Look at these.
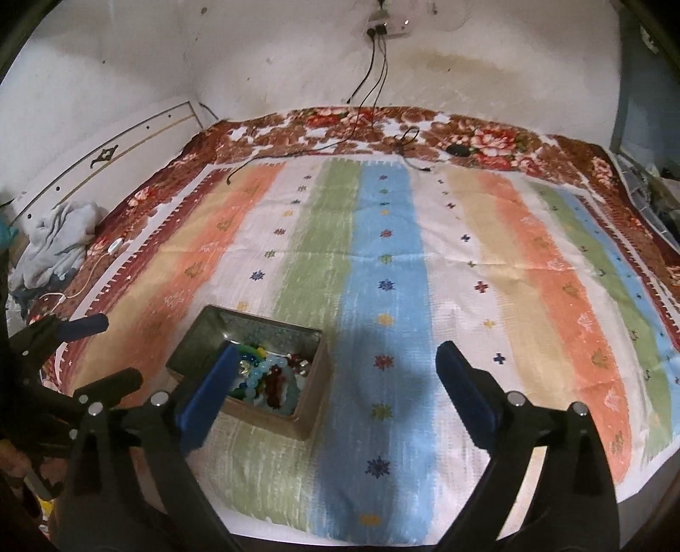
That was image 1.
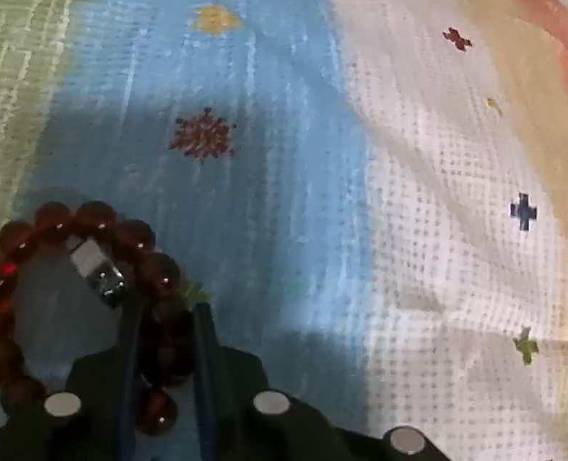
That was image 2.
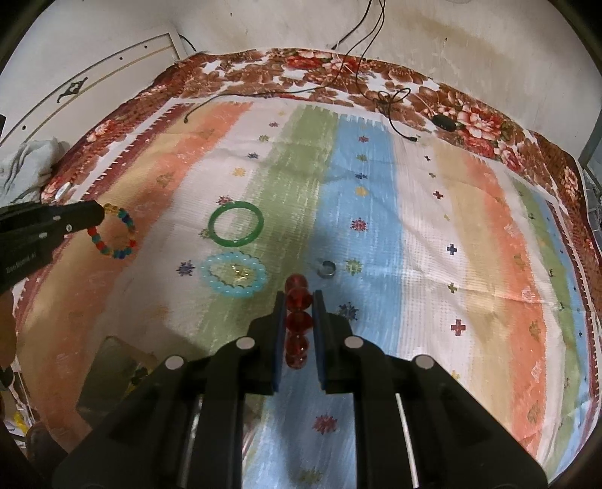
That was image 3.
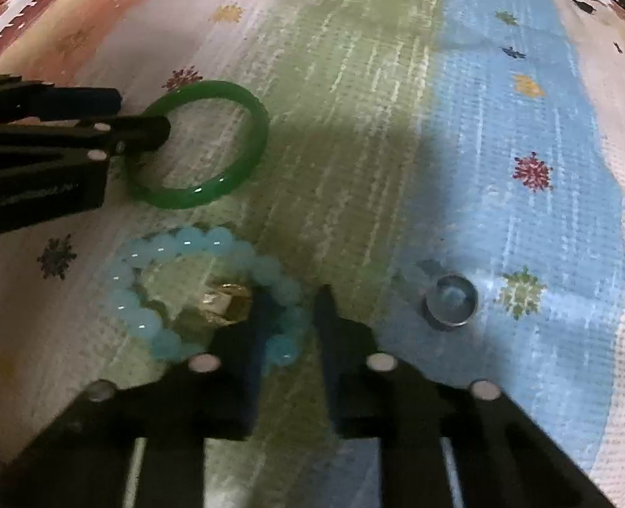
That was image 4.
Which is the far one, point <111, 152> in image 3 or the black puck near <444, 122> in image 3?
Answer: the black puck near <444, 122> in image 3
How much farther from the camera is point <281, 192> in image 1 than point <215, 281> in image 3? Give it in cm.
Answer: 33.3 centimetres
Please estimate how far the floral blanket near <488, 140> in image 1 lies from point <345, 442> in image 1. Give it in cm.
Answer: 97.3 centimetres
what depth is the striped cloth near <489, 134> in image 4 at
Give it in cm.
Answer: 14.3 centimetres
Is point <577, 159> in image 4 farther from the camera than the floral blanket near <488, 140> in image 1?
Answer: no
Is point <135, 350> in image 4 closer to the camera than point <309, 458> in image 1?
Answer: yes
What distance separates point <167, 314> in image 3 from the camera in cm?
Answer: 21.3 centimetres
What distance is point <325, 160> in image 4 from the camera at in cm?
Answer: 14.0 centimetres
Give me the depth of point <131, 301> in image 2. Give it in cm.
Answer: 11.1 centimetres
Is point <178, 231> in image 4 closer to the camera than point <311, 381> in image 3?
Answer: yes
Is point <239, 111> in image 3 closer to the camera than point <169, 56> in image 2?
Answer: no
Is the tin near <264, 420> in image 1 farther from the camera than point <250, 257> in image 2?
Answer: yes
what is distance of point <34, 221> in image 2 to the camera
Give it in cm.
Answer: 11.9 centimetres
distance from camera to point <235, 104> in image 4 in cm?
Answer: 15.1 centimetres
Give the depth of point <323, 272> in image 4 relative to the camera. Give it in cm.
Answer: 12.4 centimetres
